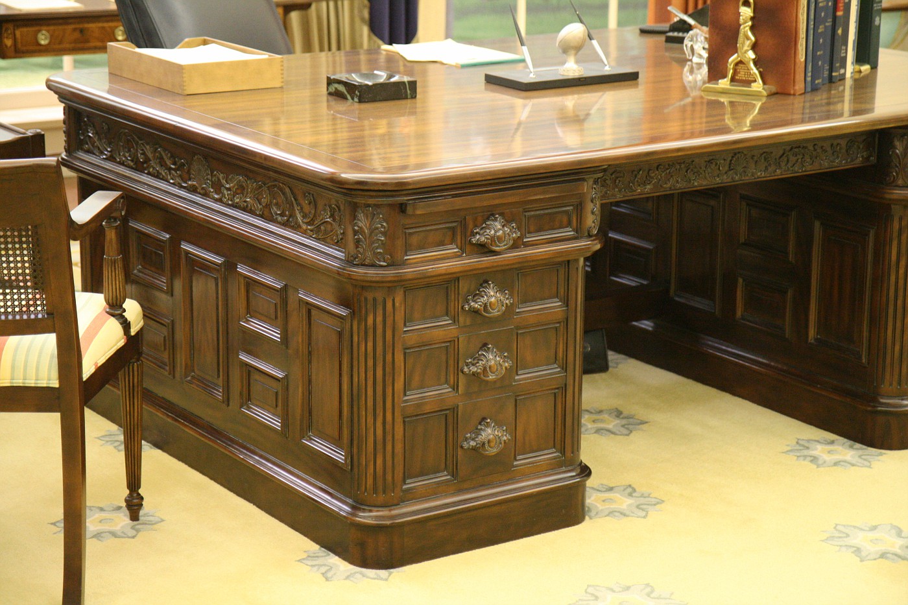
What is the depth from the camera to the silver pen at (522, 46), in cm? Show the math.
Edges: (511, 7), (533, 77)
Actual size across the line of sight: about 18.5 cm
Apparent size = sqrt((533 - 511)^2 + (77 - 7)^2) = 73 px
Focal length: about 2150 px
Distance = focal length * actual size / apparent size = 2150 * 18.5 / 73 = 544.9 cm
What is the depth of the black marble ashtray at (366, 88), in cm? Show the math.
Edges: (326, 90), (416, 82)
Actual size across the line of sight: about 21.1 cm
Apparent size = sqrt((416 - 326)^2 + (90 - 82)^2) = 90 px
Distance = focal length * actual size / apparent size = 2150 * 21.1 / 90 = 504.1 cm
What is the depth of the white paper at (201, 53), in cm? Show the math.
Edges: (135, 50), (267, 57)
Actual size across the line of sight: about 32.7 cm
Apparent size = sqrt((267 - 135)^2 + (57 - 50)^2) = 132 px
Distance = focal length * actual size / apparent size = 2150 * 32.7 / 132 = 532.6 cm
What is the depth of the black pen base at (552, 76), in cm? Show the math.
Edges: (488, 83), (637, 71)
Actual size across the line of sight: about 37.6 cm
Apparent size = sqrt((637 - 488)^2 + (83 - 71)^2) = 149 px
Distance = focal length * actual size / apparent size = 2150 * 37.6 / 149 = 542.6 cm
